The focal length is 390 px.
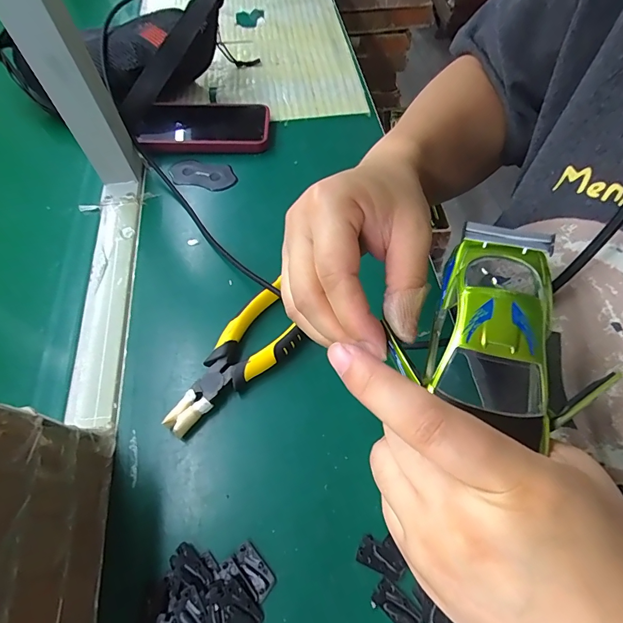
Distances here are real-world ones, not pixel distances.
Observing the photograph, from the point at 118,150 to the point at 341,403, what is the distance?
13.94 inches

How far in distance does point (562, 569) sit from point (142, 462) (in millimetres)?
282

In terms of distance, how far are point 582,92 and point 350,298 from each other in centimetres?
16.4

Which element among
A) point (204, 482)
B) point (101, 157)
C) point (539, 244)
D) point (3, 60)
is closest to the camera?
point (539, 244)

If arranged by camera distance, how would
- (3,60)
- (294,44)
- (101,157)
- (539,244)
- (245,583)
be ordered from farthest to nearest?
(294,44) → (3,60) → (101,157) → (245,583) → (539,244)

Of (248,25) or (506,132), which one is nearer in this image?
(506,132)

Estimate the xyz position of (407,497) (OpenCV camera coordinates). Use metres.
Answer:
(0.036, 0.069, 0.146)

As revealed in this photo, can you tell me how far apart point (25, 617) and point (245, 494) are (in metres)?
0.134

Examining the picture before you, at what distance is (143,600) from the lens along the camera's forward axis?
0.843 ft

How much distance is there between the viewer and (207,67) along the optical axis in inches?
21.64

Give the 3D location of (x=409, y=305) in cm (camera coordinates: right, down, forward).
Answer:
(4.6, -0.3, 18.7)

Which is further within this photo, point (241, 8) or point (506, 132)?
point (241, 8)

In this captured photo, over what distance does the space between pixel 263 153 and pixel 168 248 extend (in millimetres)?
172

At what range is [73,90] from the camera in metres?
0.365

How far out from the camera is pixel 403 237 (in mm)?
195

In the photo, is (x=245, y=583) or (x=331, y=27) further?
(x=331, y=27)

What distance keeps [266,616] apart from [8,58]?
2.263ft

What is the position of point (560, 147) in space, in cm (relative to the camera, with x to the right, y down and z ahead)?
(13.6, -8.9, 21.4)

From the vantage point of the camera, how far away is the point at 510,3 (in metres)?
0.257

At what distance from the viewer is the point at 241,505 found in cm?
28.7

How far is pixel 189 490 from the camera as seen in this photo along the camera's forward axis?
292 mm

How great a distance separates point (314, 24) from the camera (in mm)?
636

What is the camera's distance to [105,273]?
39.1 cm
